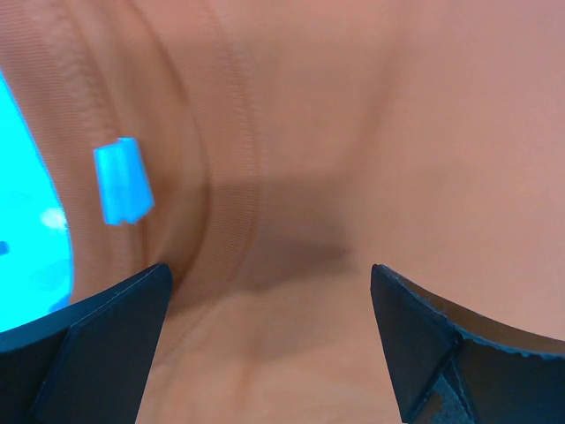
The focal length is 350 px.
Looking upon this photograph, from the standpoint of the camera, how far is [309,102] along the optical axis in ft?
0.464

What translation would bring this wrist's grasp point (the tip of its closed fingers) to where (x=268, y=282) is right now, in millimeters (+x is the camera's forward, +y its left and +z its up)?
(19, 1, -8)

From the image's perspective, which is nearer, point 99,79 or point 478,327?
point 478,327

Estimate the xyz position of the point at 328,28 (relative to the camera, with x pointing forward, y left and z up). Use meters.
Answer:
(0.133, -0.016, 0.072)

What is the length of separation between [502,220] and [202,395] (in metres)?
0.187

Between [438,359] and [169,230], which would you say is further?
[169,230]

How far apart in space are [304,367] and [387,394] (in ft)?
0.209

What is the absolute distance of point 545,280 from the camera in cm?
20.7

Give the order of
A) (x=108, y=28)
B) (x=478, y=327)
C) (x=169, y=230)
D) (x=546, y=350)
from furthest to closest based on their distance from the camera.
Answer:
(x=169, y=230) → (x=108, y=28) → (x=478, y=327) → (x=546, y=350)

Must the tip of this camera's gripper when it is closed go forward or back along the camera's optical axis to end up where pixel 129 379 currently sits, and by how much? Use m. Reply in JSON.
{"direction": "back", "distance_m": 0.040}

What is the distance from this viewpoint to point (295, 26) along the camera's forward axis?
0.428 feet

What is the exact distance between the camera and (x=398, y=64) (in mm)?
143

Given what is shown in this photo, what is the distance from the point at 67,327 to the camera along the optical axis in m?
0.082

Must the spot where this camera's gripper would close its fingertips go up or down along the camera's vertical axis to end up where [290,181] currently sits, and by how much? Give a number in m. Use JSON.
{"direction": "up", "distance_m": 0.039}

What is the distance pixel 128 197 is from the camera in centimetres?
13.7

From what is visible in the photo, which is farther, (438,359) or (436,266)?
(436,266)

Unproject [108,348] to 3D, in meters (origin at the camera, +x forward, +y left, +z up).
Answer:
(0.096, 0.051, -0.038)

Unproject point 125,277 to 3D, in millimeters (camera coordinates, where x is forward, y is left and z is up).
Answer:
(150, 71, -27)

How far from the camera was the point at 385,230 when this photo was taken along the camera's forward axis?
0.560 feet

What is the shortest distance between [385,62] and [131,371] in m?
0.149

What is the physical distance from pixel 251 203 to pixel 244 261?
28 mm

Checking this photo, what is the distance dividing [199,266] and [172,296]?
19 mm

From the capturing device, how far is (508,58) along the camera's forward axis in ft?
0.499

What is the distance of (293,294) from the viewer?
17.3 cm

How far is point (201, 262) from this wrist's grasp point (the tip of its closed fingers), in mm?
32

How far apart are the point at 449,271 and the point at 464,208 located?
0.037m

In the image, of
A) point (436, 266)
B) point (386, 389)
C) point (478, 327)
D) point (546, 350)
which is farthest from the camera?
point (386, 389)
